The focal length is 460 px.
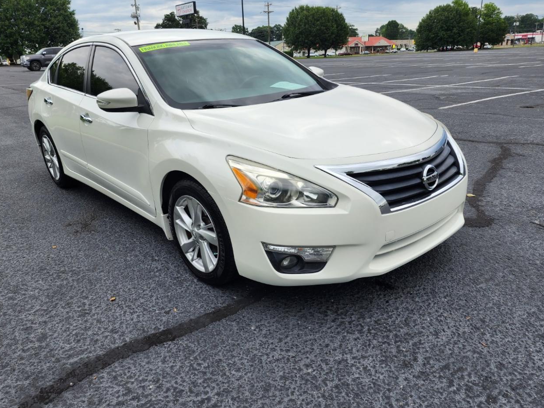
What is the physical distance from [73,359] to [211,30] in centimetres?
320

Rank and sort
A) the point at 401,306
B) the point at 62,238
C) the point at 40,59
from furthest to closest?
1. the point at 40,59
2. the point at 62,238
3. the point at 401,306

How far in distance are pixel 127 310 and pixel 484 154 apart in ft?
16.3

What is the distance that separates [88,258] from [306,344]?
6.39 ft

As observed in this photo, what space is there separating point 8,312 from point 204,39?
8.32 feet

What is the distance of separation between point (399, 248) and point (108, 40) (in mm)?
2943

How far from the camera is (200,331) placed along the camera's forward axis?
2.54m

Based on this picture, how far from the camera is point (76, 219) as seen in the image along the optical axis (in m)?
4.29

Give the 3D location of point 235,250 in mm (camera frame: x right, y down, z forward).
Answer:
(-207, 265, 2589)

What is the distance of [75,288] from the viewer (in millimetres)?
3055

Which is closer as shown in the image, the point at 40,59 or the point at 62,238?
the point at 62,238

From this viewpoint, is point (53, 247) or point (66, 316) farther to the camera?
point (53, 247)

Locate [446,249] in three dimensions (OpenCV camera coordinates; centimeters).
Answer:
(128, 33, 339)

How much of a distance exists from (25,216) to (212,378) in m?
3.15

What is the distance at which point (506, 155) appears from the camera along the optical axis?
5.83 m

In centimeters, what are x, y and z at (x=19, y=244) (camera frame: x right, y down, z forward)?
(-210, 34, 376)

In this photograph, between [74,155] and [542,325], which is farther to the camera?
[74,155]

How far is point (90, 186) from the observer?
4.24 m

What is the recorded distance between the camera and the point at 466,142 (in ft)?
21.7

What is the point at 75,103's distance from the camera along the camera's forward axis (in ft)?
13.4

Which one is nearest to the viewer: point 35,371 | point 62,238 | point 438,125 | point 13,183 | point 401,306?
point 35,371

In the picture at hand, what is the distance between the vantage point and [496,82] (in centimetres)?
1451

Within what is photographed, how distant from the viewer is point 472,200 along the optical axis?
14.2 feet
